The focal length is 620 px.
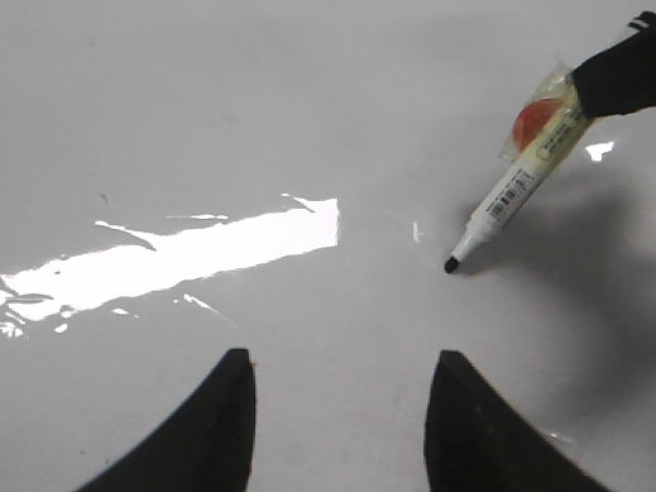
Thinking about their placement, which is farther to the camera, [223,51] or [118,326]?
[223,51]

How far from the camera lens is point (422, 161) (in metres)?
0.32

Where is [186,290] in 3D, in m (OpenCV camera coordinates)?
(-0.054, 0.017, 0.243)

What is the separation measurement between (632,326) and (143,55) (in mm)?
274

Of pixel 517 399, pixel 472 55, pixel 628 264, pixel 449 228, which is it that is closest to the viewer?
pixel 517 399

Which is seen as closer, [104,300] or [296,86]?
[104,300]

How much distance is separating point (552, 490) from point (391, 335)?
0.19 metres

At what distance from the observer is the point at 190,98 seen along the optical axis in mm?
284

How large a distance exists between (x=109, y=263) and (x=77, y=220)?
2.1cm

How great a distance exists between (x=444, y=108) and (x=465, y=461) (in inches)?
10.94

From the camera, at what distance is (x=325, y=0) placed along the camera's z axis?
348 mm

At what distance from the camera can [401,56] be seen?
34.9 centimetres

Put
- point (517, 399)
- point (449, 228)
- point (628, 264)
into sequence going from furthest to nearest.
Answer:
point (628, 264) > point (449, 228) > point (517, 399)

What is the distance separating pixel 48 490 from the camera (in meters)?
0.20

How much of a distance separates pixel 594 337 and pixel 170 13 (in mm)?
261

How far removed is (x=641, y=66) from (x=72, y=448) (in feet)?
0.78

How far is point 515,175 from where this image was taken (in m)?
0.27

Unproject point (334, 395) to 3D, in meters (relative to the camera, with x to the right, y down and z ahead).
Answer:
(0.003, 0.057, 0.244)

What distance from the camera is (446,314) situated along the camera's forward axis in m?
0.28

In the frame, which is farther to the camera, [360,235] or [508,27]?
[508,27]

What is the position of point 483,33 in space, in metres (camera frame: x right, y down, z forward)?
(0.098, -0.134, 0.387)

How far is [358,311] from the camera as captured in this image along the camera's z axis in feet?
0.87

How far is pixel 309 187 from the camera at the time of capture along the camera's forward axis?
0.28 m
